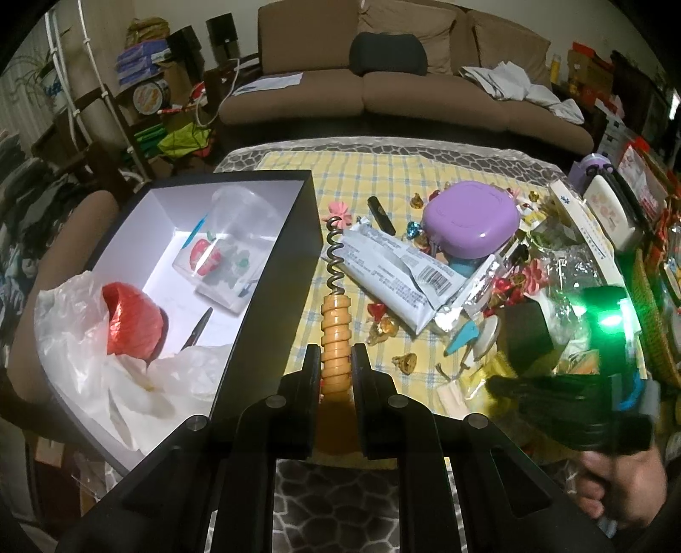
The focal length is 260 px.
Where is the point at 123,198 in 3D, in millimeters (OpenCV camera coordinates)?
(-738, -293, 663)

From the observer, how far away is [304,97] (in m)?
0.844

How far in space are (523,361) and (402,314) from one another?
0.150 metres

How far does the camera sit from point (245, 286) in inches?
12.84

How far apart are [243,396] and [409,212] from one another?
337 millimetres

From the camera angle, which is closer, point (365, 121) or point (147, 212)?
point (147, 212)

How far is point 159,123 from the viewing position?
109.0cm

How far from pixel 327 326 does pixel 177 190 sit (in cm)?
33.9

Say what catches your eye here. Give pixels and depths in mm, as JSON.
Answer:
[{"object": "box", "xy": [273, 272], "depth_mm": 204}, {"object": "corkscrew", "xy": [336, 328], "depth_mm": 122}]

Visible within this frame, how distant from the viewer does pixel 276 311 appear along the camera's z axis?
0.224 meters

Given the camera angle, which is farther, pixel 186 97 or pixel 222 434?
pixel 186 97

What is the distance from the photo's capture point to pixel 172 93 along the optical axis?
1.081 m

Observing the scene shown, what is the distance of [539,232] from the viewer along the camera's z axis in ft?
0.804

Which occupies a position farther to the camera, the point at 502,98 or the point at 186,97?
the point at 186,97

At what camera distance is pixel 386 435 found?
6.8cm

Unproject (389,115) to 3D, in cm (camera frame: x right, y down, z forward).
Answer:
(21.6, -65.5, 86.4)

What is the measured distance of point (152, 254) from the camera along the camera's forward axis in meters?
0.357

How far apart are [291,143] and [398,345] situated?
0.504m
